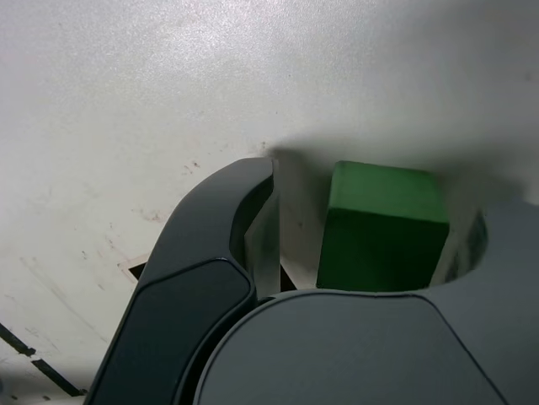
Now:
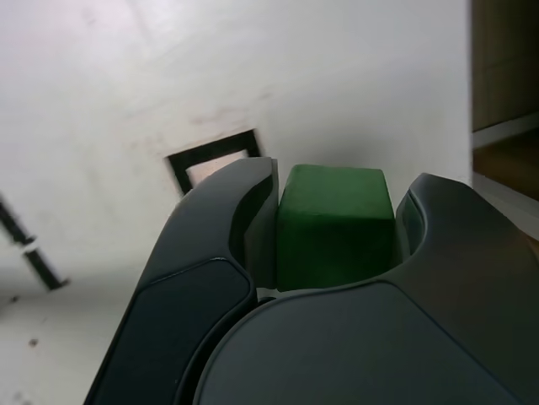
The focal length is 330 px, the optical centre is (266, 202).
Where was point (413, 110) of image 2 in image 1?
out of view
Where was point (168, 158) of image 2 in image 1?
[134, 270]
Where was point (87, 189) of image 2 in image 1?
[57, 305]
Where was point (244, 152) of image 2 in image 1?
hidden
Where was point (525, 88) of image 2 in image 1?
out of view
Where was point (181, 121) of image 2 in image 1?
[132, 220]
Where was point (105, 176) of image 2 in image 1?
[70, 292]
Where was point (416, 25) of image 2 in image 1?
out of view
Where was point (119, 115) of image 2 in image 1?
[46, 217]
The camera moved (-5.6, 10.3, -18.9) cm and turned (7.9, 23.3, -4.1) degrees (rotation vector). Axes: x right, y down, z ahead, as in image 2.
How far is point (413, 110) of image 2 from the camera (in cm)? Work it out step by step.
In image 1: out of view, so can't triangulate
Depth ≈ 34.5 cm
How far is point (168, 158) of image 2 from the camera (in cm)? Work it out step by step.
In image 1: (134, 270)
Lens distortion: small
With the camera's turn undone = (134, 270) rotated by (-7.9, -23.3, 4.1) degrees = (-87, 332)
Disparity in x = -87 - 168 = -255 px
Pixels from centre = -87 - 266 = -353 px
Depth = (focal length · move right - pixels from centre · move ahead) / disparity = (330 · (-5.6) - (-353) · (-18.9)) / (-255) = (-1848 - 6671.7) / (-255) = -8519.7 / (-255) = 33.4 cm
